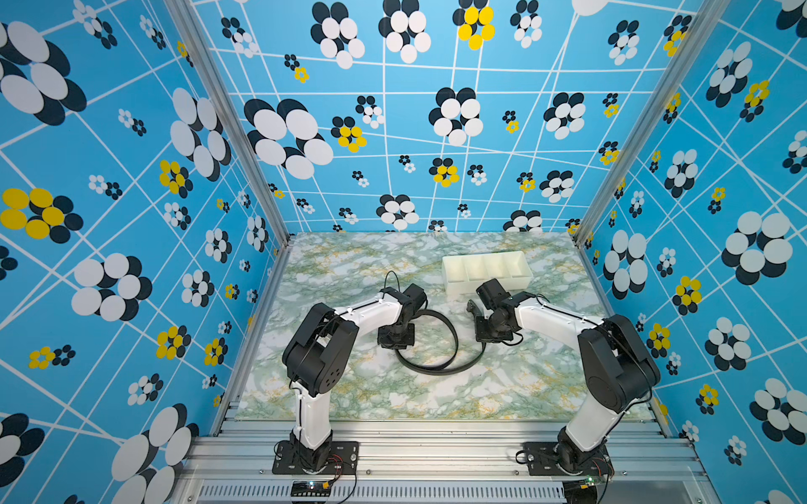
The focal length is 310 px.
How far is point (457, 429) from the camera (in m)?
0.824
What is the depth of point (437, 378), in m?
0.880
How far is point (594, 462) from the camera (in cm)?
73.8
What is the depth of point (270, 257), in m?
1.179
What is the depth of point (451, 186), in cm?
108.6
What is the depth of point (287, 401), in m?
0.846
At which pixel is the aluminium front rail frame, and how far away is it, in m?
(432, 449), 0.796 m
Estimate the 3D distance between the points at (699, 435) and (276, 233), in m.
1.426
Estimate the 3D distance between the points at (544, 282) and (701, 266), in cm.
42.4
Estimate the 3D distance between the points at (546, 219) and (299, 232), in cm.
98.5
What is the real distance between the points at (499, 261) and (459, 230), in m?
0.229
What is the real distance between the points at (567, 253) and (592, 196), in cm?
21.9
